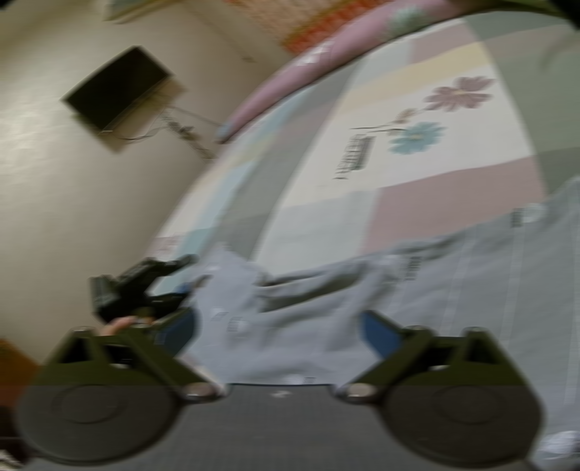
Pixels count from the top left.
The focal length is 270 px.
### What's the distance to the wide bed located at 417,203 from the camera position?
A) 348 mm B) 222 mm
B)

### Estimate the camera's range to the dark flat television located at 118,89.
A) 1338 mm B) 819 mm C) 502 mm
A)

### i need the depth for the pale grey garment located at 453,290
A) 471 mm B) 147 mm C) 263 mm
B)

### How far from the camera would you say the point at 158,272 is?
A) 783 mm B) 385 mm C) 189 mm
B)

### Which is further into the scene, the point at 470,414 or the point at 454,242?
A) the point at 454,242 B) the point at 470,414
A)

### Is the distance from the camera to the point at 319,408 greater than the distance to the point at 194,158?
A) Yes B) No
B)

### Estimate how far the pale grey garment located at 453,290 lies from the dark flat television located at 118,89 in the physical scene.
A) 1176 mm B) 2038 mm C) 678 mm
B)

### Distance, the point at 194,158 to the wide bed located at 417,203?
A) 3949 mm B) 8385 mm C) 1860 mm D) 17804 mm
C)

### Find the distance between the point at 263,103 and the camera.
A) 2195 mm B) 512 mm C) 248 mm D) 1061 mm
D)

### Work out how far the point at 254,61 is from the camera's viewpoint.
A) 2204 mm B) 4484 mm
A)

